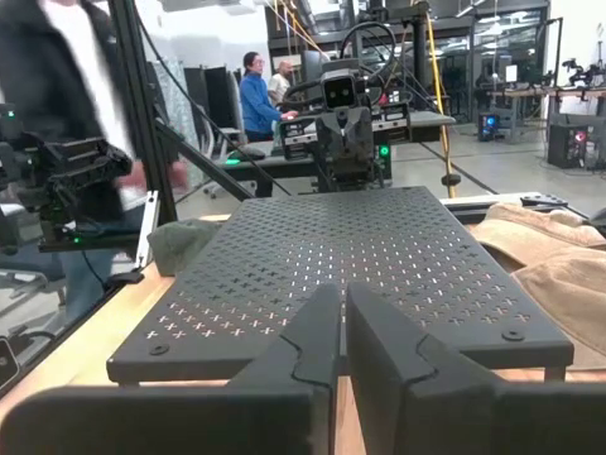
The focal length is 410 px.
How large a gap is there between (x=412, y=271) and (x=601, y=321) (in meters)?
0.212

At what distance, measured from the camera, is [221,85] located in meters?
5.443

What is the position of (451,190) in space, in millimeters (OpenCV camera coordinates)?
(517, -130, 1419)

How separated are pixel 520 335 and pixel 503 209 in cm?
48.9

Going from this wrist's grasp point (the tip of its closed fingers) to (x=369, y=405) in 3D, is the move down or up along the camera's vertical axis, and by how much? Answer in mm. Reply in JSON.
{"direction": "down", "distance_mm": 18}

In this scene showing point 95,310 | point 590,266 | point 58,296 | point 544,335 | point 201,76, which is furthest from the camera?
point 201,76

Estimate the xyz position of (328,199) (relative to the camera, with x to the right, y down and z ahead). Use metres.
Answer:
(0.029, -0.031, 0.451)

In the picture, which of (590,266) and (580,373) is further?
(590,266)

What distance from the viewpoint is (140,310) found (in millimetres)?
545

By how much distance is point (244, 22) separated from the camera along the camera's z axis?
17.129 ft

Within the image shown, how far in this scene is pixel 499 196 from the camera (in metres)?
0.867

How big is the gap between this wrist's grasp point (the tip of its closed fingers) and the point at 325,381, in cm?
5.1

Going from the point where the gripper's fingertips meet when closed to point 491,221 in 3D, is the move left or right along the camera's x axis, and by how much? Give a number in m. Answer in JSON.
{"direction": "right", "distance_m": 0.274}

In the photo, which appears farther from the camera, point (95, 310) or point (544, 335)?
point (95, 310)

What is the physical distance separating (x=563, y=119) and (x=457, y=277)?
5.411 m

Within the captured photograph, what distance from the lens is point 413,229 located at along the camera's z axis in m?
0.331

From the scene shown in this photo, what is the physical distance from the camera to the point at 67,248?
2.715 feet

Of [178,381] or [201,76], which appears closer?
[178,381]

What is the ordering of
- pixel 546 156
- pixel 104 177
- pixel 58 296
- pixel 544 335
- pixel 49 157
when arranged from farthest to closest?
pixel 546 156, pixel 58 296, pixel 104 177, pixel 49 157, pixel 544 335

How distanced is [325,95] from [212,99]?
5.341 metres

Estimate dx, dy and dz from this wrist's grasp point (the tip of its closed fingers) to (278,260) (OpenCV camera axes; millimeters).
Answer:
(-29, 5, 187)

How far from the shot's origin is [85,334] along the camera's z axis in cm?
50.2

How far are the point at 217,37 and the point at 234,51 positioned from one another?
276mm

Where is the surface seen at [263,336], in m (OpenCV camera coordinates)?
(-0.020, 0.054, 0.204)

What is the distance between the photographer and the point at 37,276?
1.658m

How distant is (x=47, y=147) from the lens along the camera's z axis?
76.4 cm

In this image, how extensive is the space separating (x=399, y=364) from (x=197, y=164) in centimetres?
72.6
